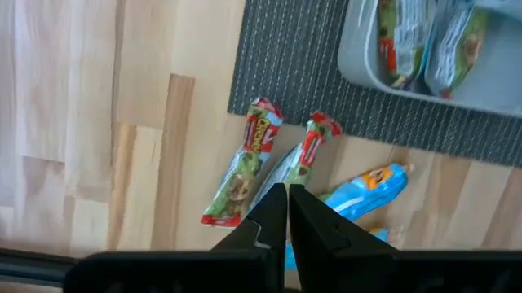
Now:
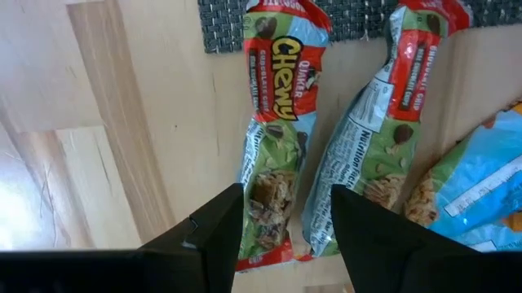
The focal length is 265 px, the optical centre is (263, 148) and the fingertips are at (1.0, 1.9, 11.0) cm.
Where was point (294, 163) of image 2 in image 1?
[253, 172]
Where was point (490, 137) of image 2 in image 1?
[347, 186]
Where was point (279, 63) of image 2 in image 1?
[259, 127]
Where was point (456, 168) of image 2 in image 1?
[330, 196]
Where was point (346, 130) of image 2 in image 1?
[282, 165]
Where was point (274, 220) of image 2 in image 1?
[237, 198]
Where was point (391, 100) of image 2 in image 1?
[300, 155]
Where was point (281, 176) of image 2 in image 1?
[246, 176]
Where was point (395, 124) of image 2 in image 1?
[301, 166]
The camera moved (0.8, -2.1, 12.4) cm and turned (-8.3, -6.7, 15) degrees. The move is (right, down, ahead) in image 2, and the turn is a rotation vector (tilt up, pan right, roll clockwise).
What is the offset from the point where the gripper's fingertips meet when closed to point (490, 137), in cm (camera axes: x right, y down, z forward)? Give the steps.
Same point in image 1: (347, 186)
Lens distortion: small
Without the rotation = (347, 186) rotated by (8.3, 6.7, -15) degrees = (384, 121)
Parallax in x = 384 − 490 = -106 px
Pixels from centre = 384 − 263 = 121 px
Depth = (focal length × move right − pixels from centre × move ahead) / parallax = (265 × 0.8 − 121 × 12.4) / (-106) = (212 − 1500.4) / (-106) = -1288.4 / (-106) = 12.2 cm
Right of the camera ≈ 10.6 cm
Down from the camera ≈ -0.6 cm
Offset = (right, down, depth) − fingertips = (10.6, -0.6, 12.2) − (1.0, 1.9, 11.0) = (9.6, -2.5, 1.2) cm
Between the fingers? no
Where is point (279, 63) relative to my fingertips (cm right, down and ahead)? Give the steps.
Same point in image 1: (259, 127)
Lens distortion: small, but the shift is too small to rely on once the turn is undone
Estimated depth ≈ 9.6 cm
Right of the camera = (x − centre x) × depth / focal length = (279 − 263) × 9.6 / 265 = 0.6 cm
Down from the camera = (y − centre y) × depth / focal length = (63 − 148) × 9.6 / 265 = -3.1 cm
Offset = (right, down, depth) − fingertips = (0.6, -3.1, 9.6) − (1.0, 1.9, 11.0) = (-0.4, -5.0, -1.4) cm
Between the fingers? no
